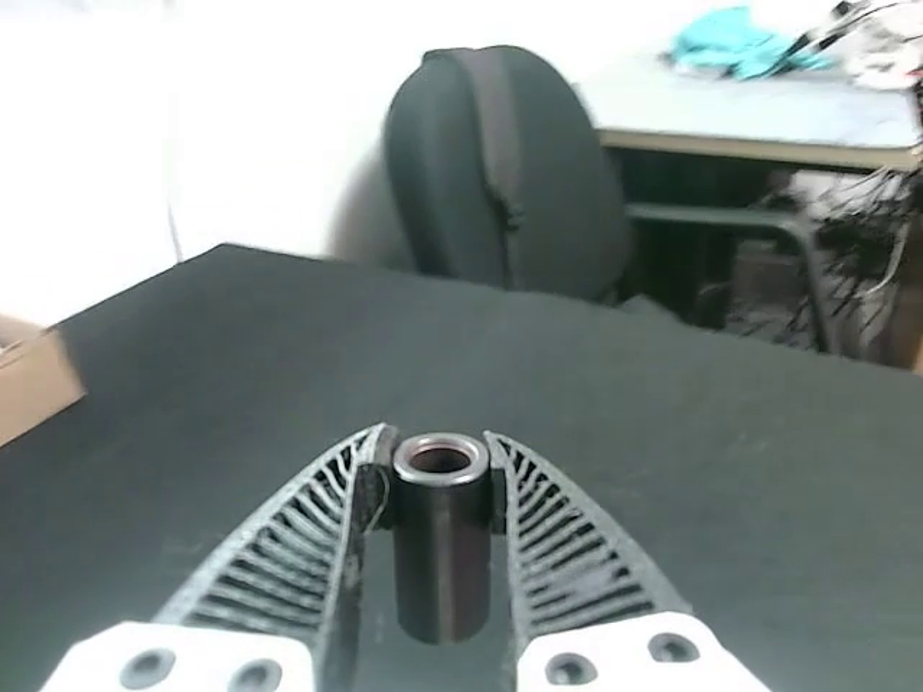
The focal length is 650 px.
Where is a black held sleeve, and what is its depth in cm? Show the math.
Location: (440, 548)
Edge pixels: (442, 434), (442, 642)
Span in the image = 642 - 434 = 208 px
True span: about 4.0 cm
Distance = focal length * true span / span in the image = 650 * 4.0 / 208 = 12.5 cm
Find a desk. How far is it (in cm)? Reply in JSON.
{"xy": [765, 121], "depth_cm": 101.3}
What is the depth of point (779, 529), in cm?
29.3
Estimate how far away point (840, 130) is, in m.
0.945
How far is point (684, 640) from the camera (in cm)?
7.7
